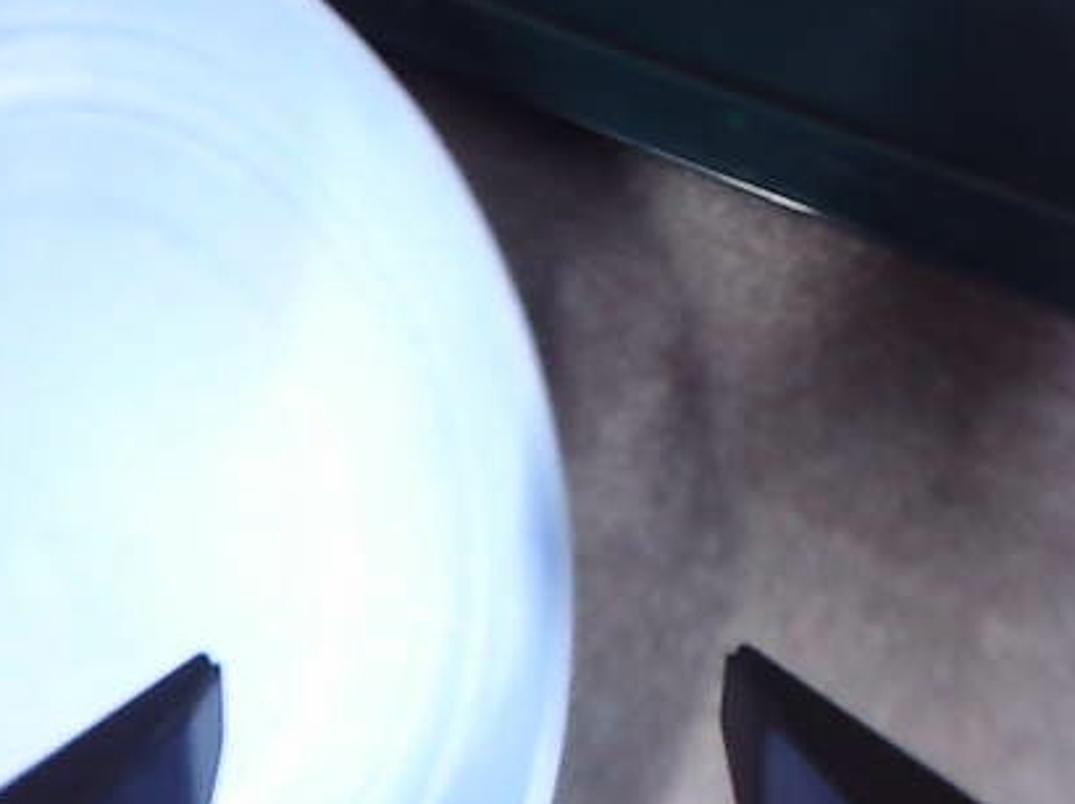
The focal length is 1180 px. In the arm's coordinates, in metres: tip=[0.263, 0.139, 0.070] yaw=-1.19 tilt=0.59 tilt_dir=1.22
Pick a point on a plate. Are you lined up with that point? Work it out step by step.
Plate: pixel (72, 342)
Spot straight below the gripper: (565, 649)
Offset right in the image ≈ -0.093 m
Offset up in the image ≈ 0.039 m
Image right, in the arm's axes = (cos(yaw), sin(yaw)) = (cos(-1.19), sin(-1.19)) = (0.372, -0.928)
Image up, in the arm's axes = (-sin(yaw), cos(yaw)) = (0.928, 0.372)
Move = offset right * image right + offset up * image up = -0.093 * (0.372, -0.928) + 0.039 * (0.928, 0.372) = (0.002, 0.101) m
Goal = tip + move = (0.263, 0.139) + (0.002, 0.101) = (0.265, 0.240) m
Distance to move = sqrt(0.002^2 + 0.101^2) = 0.101 m
Lined up (within 0.02 m)? 0.101 >= 0.02, so no
